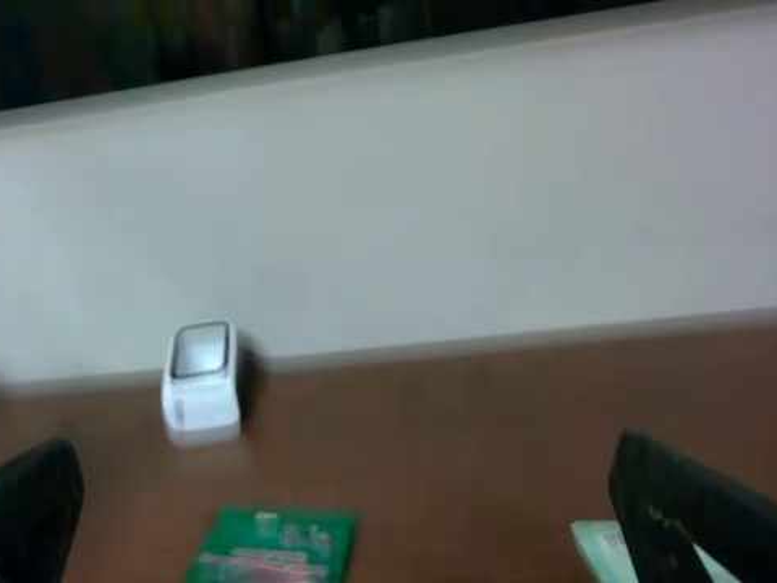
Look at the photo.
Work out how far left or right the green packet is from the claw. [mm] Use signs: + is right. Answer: -62
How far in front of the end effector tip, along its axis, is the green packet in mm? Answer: 252
